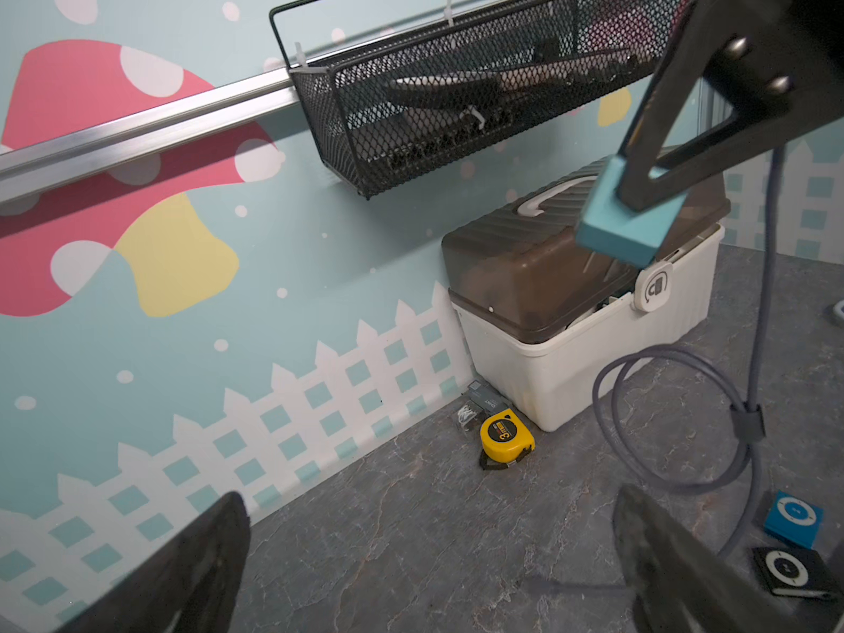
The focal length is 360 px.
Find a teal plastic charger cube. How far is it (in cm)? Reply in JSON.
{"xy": [625, 234], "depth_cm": 18.7}
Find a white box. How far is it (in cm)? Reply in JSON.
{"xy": [544, 374], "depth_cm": 38.6}
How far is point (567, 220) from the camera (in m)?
0.38
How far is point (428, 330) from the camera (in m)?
0.54
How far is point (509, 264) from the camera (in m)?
0.35
